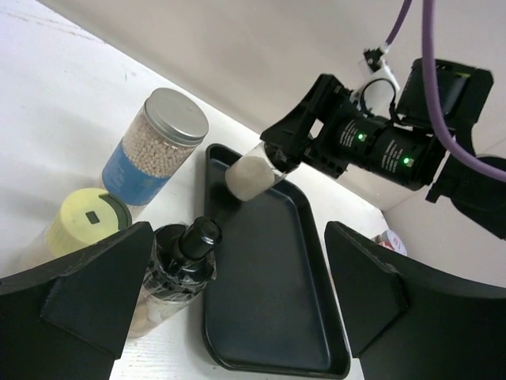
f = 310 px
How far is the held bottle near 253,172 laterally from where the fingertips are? right 1.4 centimeters
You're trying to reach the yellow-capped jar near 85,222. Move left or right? left
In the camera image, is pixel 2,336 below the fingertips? yes
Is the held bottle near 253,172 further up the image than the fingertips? yes
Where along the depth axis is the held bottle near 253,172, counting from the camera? 45.0 centimeters
